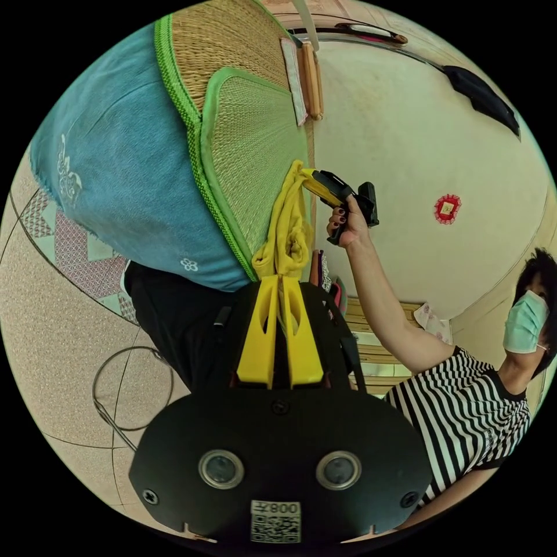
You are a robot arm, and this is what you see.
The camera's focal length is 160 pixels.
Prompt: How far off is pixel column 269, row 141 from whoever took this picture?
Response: 370 millimetres.

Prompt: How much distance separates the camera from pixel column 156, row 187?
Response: 165 millimetres.

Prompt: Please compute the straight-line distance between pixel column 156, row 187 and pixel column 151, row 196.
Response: 17 millimetres.

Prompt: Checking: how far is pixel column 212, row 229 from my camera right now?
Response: 255 millimetres.

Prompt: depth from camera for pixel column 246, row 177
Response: 287 millimetres.

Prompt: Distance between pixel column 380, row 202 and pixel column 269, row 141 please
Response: 1811 millimetres.

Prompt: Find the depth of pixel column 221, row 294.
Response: 449 millimetres.

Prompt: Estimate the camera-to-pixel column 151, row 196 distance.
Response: 173 millimetres.

